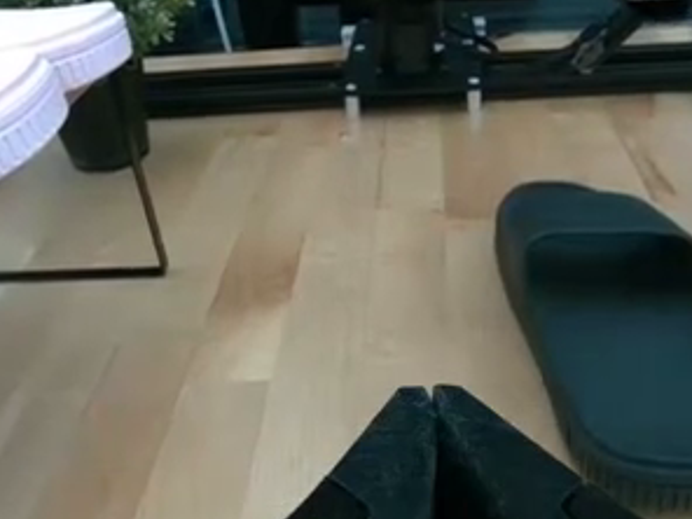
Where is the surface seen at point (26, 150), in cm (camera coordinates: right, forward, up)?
(-11.1, 26.7, 3.8)

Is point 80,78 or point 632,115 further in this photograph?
point 632,115

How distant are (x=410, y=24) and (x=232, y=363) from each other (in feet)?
1.235

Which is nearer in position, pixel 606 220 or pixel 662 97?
pixel 606 220

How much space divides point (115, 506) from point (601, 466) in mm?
213

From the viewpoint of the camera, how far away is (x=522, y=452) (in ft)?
0.261

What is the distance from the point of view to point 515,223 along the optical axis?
419 mm

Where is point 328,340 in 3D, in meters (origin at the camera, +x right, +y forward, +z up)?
(-0.010, 0.425, -0.046)

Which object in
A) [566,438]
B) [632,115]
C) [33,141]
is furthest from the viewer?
[632,115]

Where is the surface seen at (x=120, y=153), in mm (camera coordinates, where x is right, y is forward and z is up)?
(-187, 636, 88)

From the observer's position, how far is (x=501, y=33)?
785mm

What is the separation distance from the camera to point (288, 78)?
2.465 ft

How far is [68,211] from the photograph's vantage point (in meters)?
0.589

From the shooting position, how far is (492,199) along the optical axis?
0.542 meters

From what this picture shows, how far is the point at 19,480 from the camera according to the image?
1.171 ft

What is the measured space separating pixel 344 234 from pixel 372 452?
0.441 m

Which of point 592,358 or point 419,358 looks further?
point 419,358

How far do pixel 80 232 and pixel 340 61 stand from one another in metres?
0.331

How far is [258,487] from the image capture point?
0.338 metres

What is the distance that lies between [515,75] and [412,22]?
0.367 feet

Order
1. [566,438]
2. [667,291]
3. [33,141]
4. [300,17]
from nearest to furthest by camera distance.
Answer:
[33,141] → [566,438] → [667,291] → [300,17]

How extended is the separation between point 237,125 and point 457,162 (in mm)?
221

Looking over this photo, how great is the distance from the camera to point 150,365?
16.52 inches
